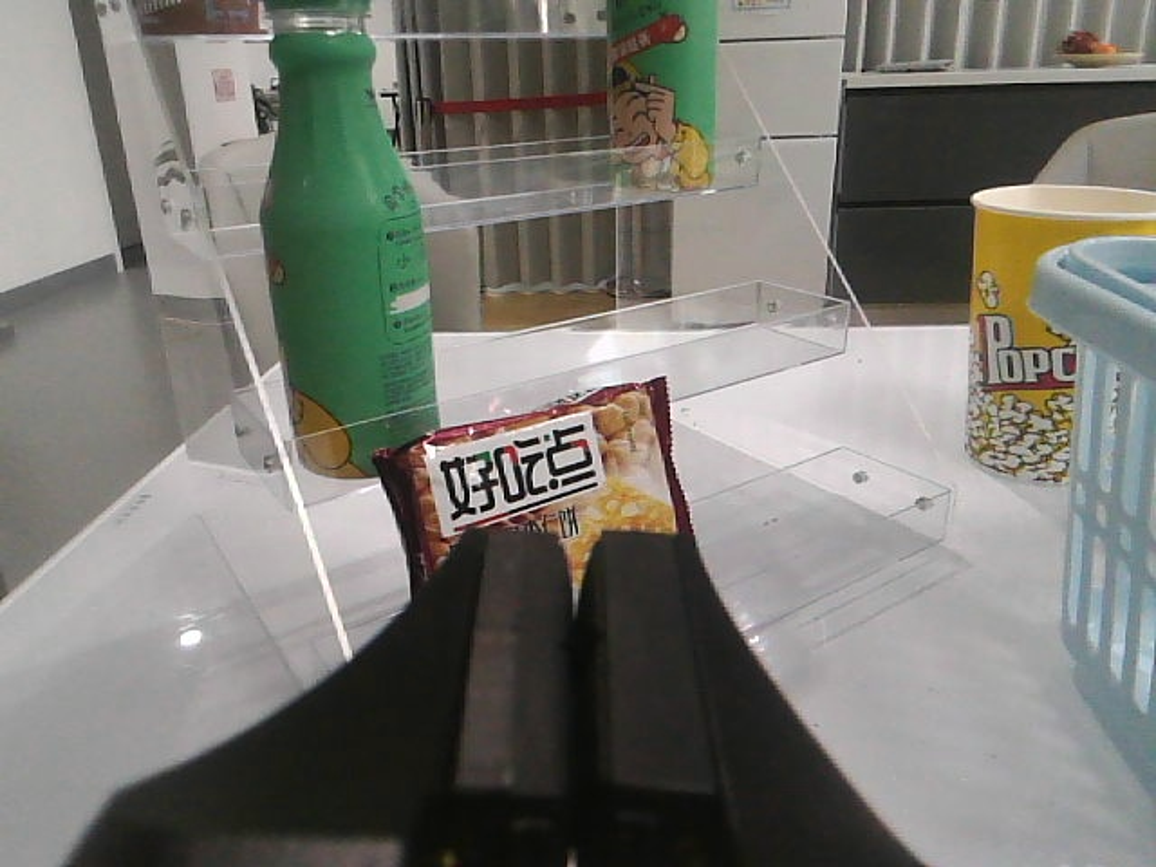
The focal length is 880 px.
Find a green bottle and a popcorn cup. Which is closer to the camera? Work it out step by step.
Green bottle: pixel (345, 271), depth ~ 35.2 cm
Popcorn cup: pixel (1021, 326), depth ~ 54.9 cm
Compare the depths: 35.2 < 54.9
Closer: green bottle
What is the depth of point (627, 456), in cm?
39.9
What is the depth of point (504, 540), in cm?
10.9
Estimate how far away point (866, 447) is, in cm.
64.7
